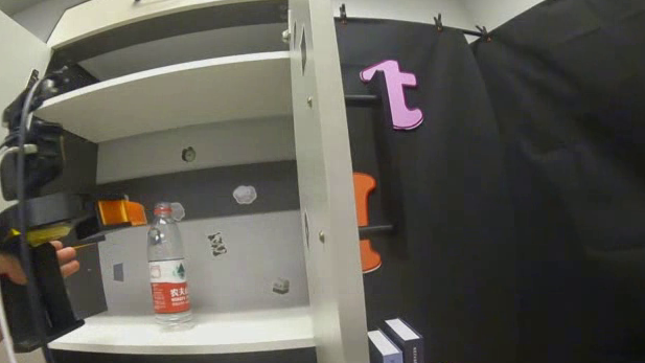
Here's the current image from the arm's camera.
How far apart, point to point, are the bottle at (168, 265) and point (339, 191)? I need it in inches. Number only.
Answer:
17.1
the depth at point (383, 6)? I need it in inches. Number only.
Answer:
59.7
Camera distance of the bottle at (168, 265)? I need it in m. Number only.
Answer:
0.497
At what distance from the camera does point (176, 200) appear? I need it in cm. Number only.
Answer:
69.6
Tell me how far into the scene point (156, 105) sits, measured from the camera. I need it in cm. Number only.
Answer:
53.4
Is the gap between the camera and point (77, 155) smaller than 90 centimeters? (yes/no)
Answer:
Yes
